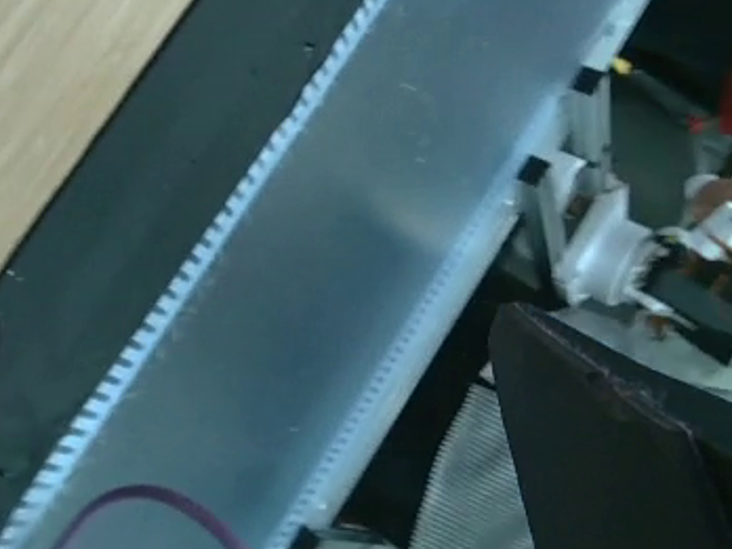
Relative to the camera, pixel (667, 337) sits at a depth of 112.2 centimeters.
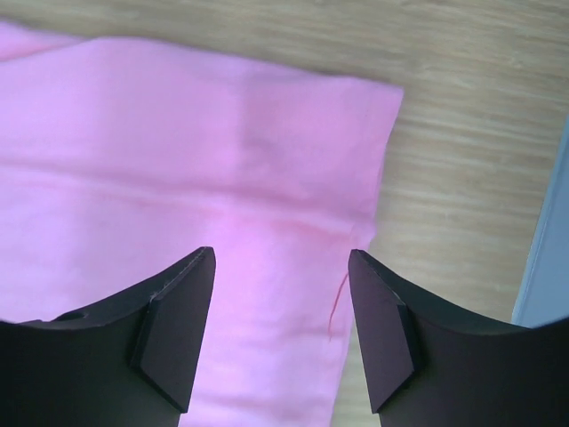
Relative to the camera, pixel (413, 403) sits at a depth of 7.6 centimeters.
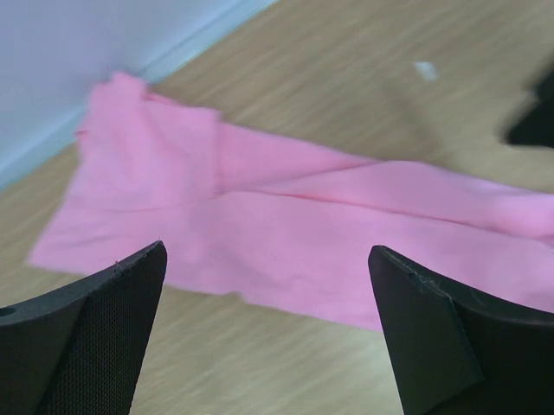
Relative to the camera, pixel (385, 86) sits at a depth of 40.3 centimeters.
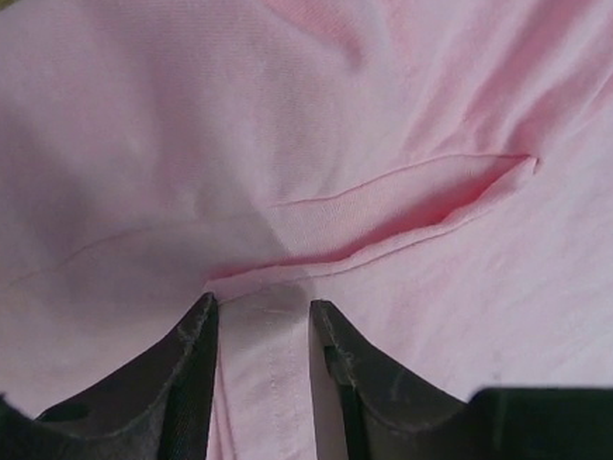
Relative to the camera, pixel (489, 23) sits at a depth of 15.5 centimeters.
